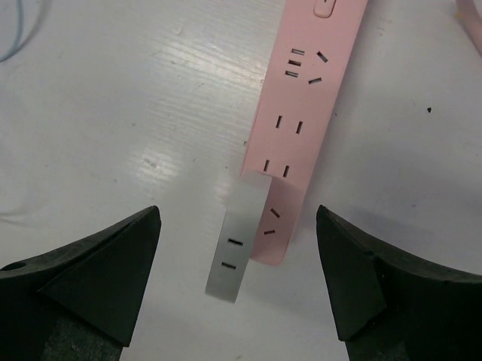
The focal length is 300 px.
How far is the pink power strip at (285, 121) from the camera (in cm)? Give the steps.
True span ≈ 4.3 cm
Opposite edges: (256, 112), (324, 134)
Apparent span = √((324 − 256)² + (134 − 112)²) = 71 px
Depth = focal length × true span ÷ apparent span = 300 × 4.3 ÷ 71 = 18.2 cm
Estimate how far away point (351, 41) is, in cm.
16.7
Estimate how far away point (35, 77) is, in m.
0.24
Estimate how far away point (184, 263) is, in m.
0.24
